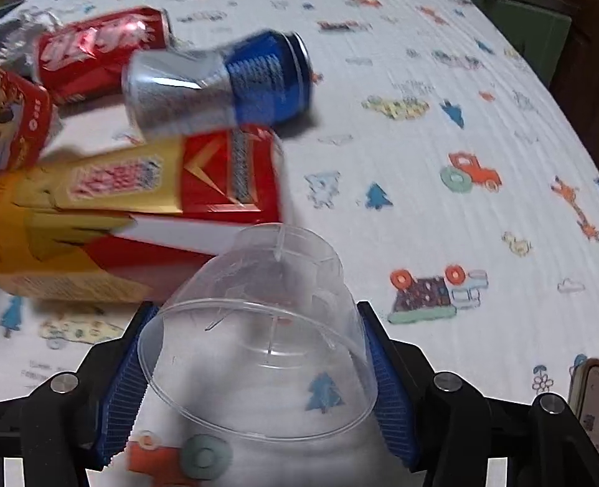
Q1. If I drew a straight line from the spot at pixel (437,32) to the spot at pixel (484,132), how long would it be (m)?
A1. The distance is about 0.169 m.

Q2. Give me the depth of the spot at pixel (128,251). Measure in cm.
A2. Depth: 13.1 cm.

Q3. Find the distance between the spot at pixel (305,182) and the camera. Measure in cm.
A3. I'd say 22.0 cm.

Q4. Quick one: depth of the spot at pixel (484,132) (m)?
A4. 0.251 m from the camera.

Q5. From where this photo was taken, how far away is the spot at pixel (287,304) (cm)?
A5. Its depth is about 9.3 cm.

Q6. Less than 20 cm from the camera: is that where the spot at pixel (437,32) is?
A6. No

